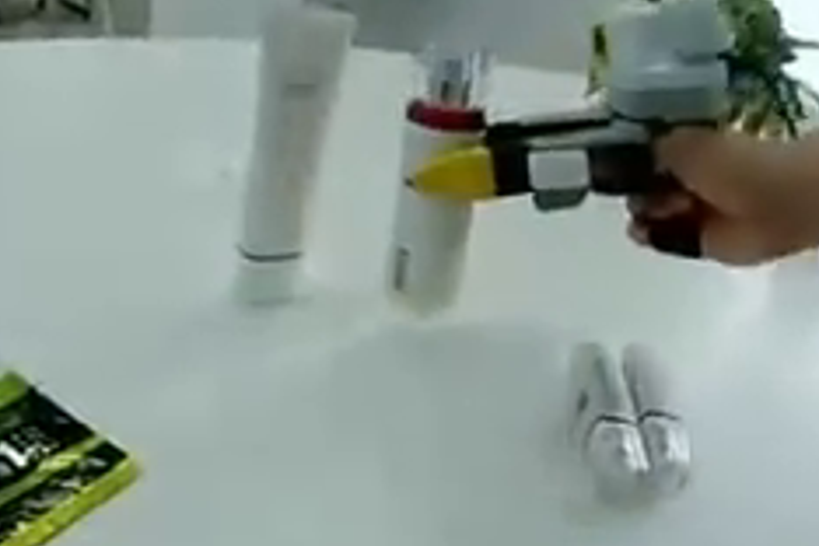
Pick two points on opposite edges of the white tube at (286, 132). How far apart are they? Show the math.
Actual size ≈ 18.4 cm
Opposite edges: (250, 302), (313, 8)
Apparent size = √((313 - 250)² + (302 - 8)²) = 301 px
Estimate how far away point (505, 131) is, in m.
0.40
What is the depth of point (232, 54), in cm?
110.6
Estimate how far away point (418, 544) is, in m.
0.32
